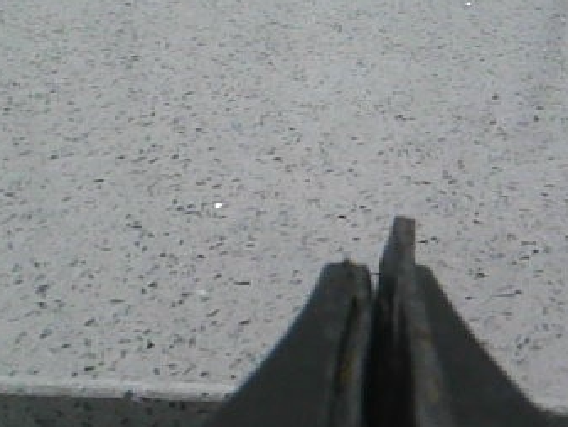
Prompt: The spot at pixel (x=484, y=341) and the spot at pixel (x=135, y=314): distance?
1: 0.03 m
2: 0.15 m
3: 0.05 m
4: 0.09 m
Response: 4

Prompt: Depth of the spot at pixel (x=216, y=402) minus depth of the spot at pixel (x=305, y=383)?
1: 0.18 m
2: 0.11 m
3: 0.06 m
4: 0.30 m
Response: 2

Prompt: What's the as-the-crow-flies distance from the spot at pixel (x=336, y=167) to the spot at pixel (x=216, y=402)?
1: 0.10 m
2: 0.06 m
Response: 1

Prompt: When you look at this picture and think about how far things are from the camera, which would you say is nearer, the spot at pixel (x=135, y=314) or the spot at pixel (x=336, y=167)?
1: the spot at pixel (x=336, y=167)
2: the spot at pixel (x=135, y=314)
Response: 2

